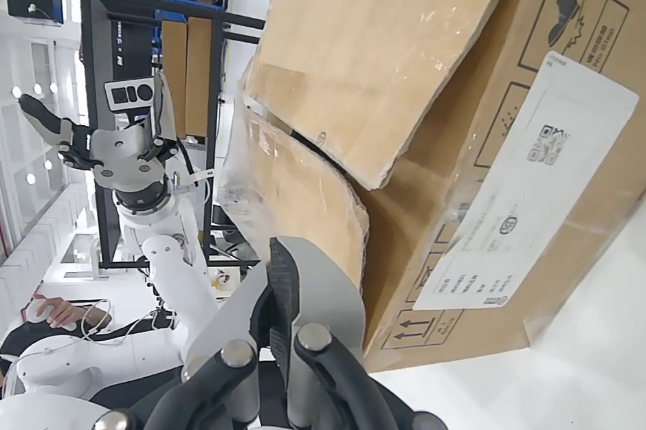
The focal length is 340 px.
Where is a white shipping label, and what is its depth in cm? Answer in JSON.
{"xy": [573, 114], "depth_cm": 13.7}
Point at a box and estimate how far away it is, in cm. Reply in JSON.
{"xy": [500, 61], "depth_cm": 11.5}
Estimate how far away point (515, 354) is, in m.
0.276
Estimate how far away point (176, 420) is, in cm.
6.6
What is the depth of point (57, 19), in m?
3.185
